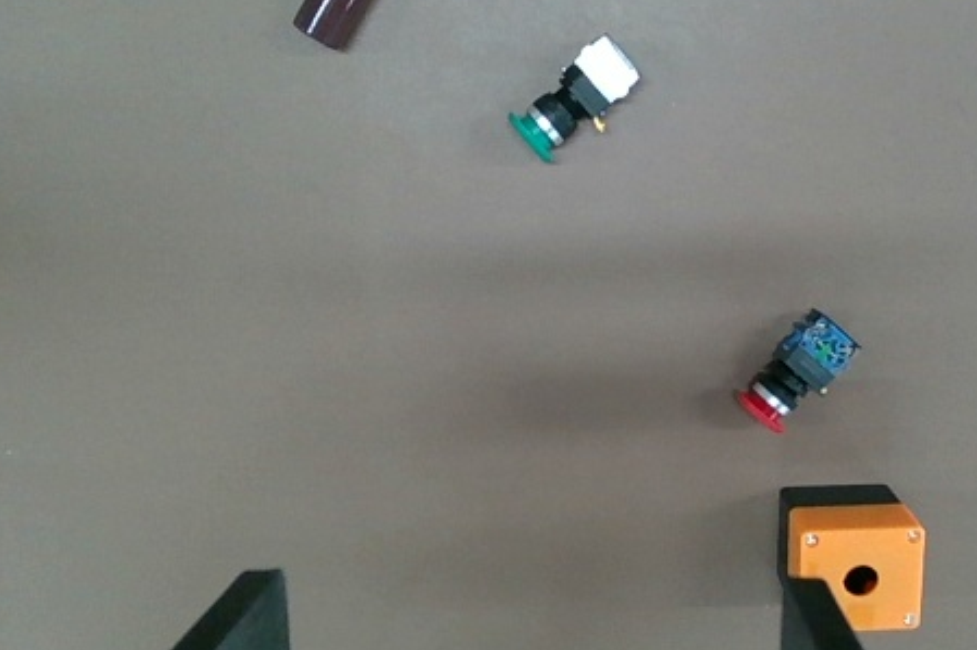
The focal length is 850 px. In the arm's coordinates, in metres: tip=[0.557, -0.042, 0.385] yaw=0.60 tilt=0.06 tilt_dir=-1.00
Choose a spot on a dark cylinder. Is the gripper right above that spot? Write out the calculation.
Dark cylinder: at (338, 1)
Spot straight below the gripper: (575, 275)
Gap right in the image ≈ -0.135 m
Gap up in the image ≈ 0.167 m
Image right, in the arm's axes = (cos(yaw), sin(yaw)) = (cos(0.60), sin(0.60)) = (0.825, 0.565)
Image up, in the arm's axes = (-sin(yaw), cos(yaw)) = (-0.565, 0.825)
Move = gap right * image right + gap up * image up = -0.135 * (0.825, 0.565) + 0.167 * (-0.565, 0.825) = (-0.206, 0.062) m
Target = tip + move = (0.557, -0.042) + (-0.206, 0.062) = (0.351, 0.020) m
Distance to move = sqrt((-0.206)^2 + 0.062^2) = 0.215 m
Lined up (within 0.02 m)? 0.215 >= 0.02, so no
